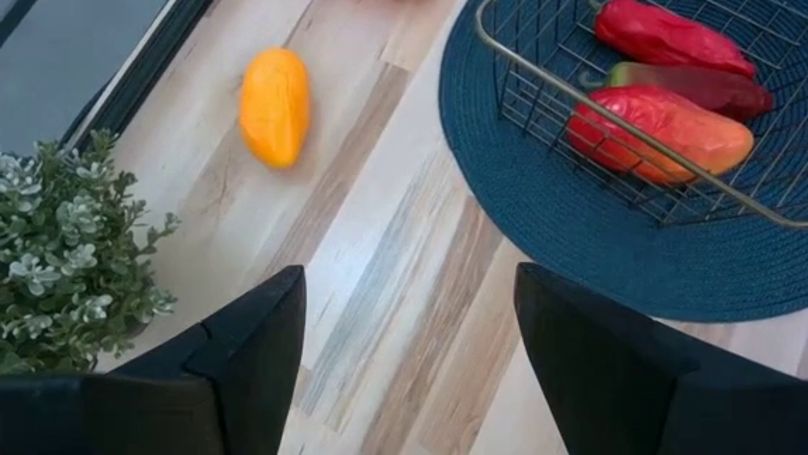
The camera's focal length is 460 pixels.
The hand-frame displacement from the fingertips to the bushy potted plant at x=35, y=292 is seventeen centimetres left, six centimetres down and nine centimetres forward.
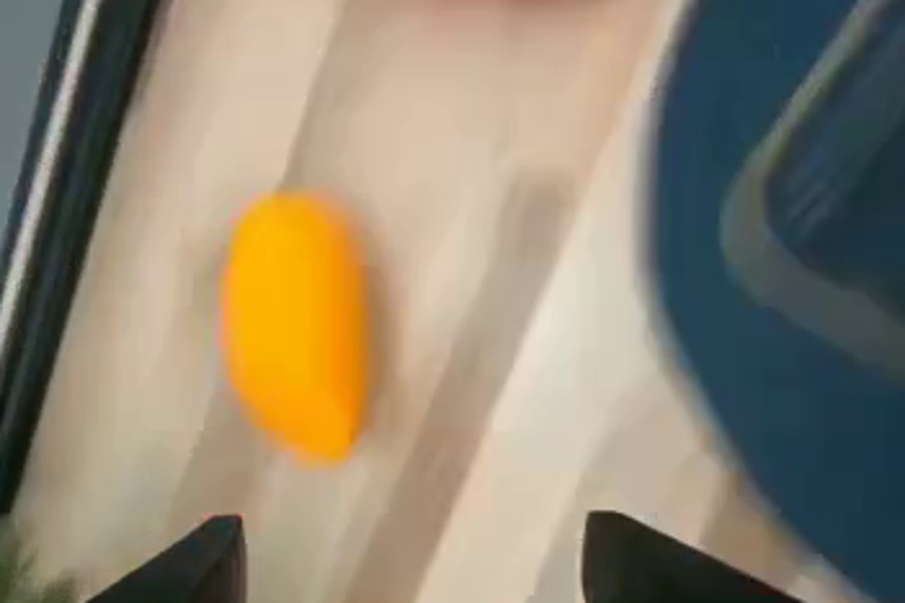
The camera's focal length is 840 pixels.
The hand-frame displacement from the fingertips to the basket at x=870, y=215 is eighteen centimetres right, two centimetres up and twenty-one centimetres forward.
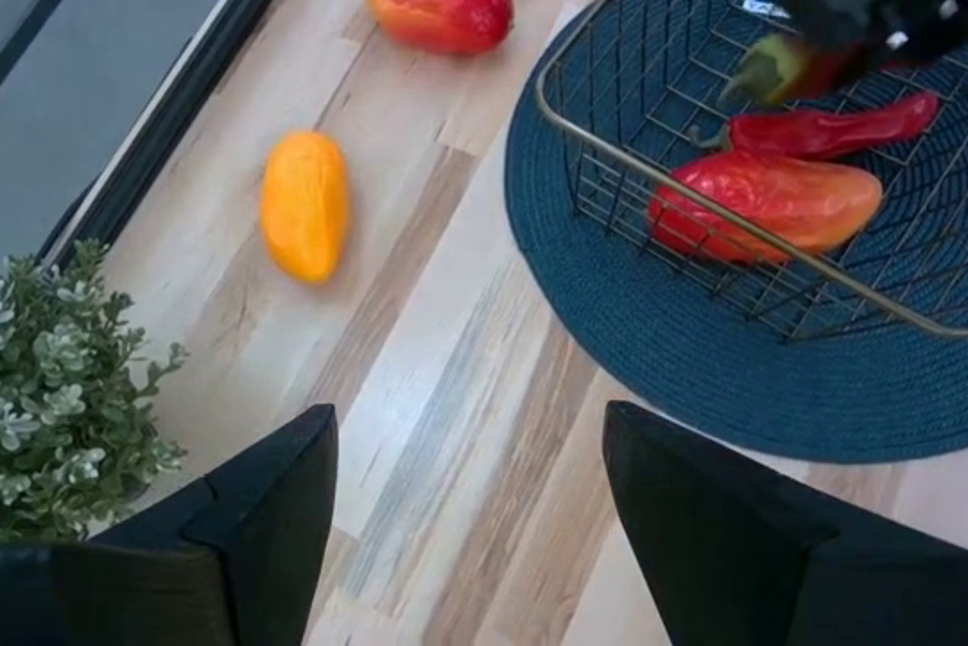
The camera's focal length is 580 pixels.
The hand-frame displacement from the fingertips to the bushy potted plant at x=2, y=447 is seventeen centimetres left, six centimetres down and ten centimetres forward.
